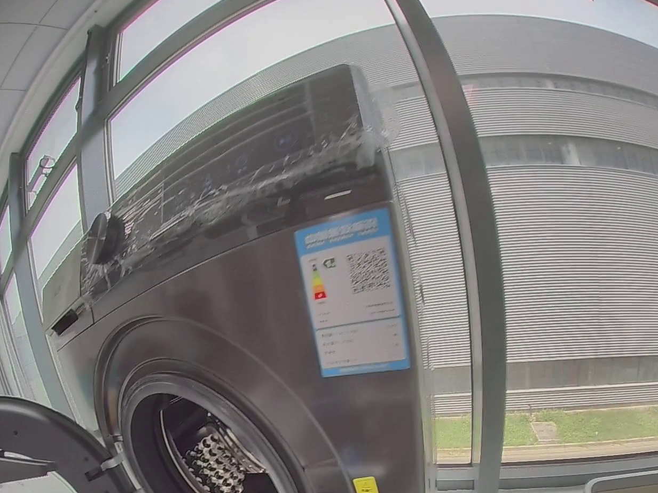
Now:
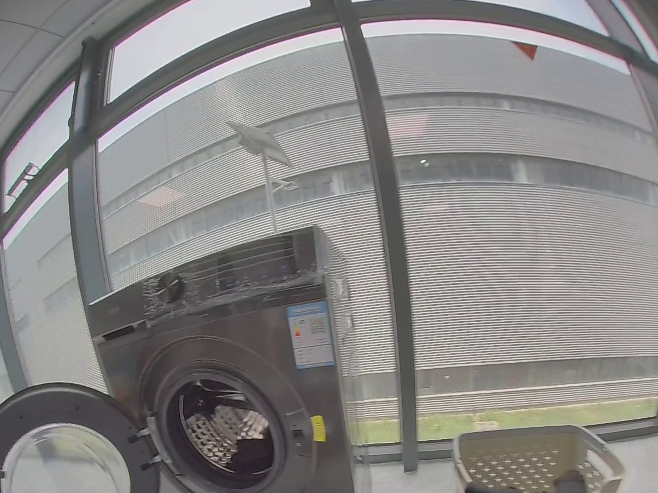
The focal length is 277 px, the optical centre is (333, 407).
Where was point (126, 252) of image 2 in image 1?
hidden
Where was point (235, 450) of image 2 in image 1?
[241, 491]
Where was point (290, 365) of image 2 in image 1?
[311, 371]
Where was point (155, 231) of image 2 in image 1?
hidden
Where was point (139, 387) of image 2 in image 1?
[96, 400]
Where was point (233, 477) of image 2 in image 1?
out of view
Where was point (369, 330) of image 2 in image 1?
[440, 313]
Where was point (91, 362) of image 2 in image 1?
hidden
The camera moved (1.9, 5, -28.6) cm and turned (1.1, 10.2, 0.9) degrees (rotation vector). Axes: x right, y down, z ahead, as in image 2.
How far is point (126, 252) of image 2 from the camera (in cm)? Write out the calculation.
In image 1: hidden, so can't triangulate
Depth: about 111.8 cm
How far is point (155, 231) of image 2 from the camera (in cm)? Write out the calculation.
In image 1: hidden, so can't triangulate
Depth: about 106.0 cm
